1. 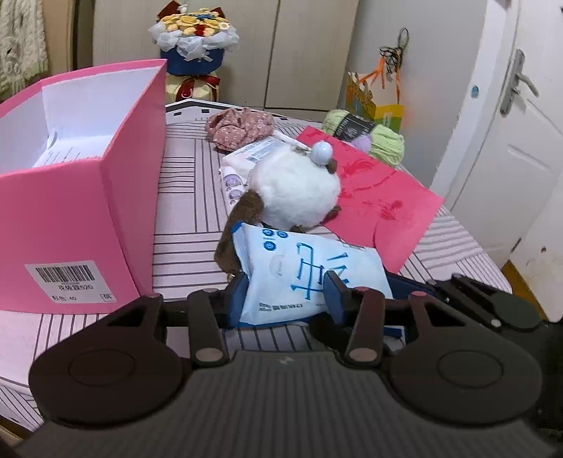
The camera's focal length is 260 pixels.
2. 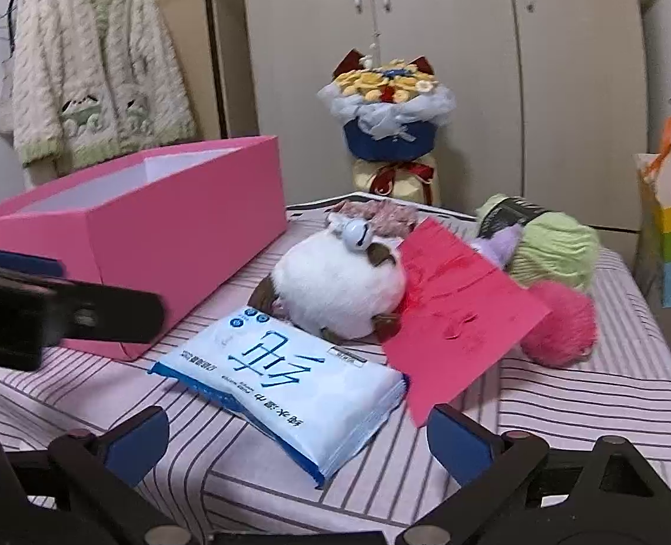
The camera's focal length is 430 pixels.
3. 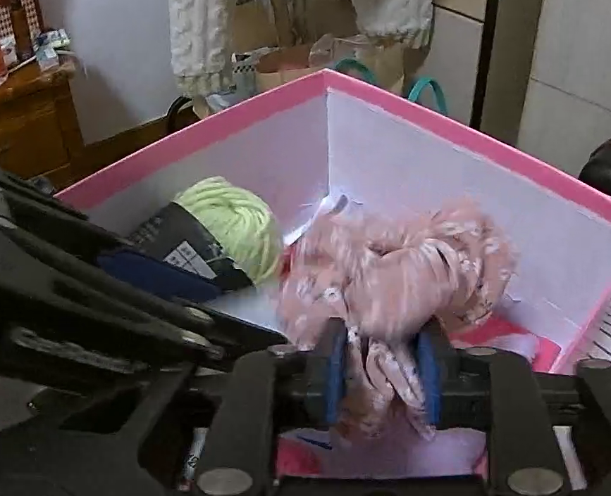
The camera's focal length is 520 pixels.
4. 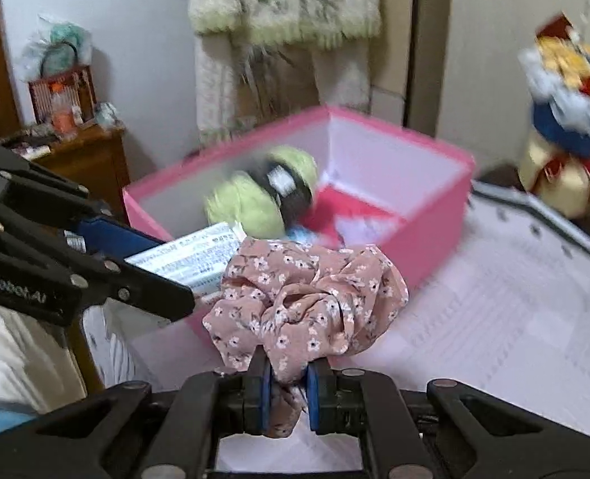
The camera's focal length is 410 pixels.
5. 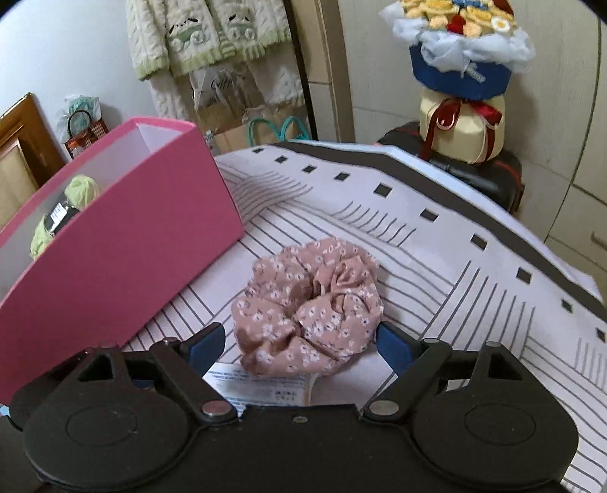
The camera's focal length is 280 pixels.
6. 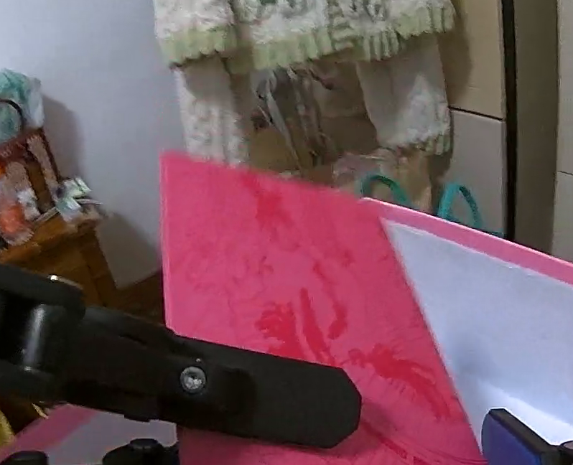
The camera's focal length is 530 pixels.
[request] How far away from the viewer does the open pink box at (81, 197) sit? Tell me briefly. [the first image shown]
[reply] Approximately 8.2 centimeters.
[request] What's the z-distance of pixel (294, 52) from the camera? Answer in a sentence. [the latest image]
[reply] The depth is 89.8 centimeters.
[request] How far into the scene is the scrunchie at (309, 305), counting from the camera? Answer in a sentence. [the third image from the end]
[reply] Its depth is about 13.8 centimeters.
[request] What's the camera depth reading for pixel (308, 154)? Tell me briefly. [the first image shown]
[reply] Depth: 21.5 centimeters.
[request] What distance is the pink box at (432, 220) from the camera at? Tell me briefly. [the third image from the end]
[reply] Depth: 36.3 centimeters.
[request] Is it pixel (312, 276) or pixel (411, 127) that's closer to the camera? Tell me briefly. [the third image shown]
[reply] Pixel (312, 276), by the look of it.
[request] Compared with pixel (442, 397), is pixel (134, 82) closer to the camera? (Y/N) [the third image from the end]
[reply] N
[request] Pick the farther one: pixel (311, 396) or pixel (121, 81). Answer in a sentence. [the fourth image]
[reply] I think pixel (121, 81).
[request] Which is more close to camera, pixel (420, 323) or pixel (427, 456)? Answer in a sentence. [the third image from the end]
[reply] Pixel (427, 456) is in front.
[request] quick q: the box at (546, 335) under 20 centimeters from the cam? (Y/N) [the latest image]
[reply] N
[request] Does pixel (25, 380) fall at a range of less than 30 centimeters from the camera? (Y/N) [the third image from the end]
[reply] N
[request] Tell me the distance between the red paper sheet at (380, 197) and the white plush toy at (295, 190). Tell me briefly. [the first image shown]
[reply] ~9.4 centimeters
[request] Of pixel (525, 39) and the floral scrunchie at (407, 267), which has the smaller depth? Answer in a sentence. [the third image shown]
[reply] The floral scrunchie at (407, 267) is closest.
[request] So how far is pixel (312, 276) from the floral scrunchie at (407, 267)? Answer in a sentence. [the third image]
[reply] It comes to 3.1 centimeters.
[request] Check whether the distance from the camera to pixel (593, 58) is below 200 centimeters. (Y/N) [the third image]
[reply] Y
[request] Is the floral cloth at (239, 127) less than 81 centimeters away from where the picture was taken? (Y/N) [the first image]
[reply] Y
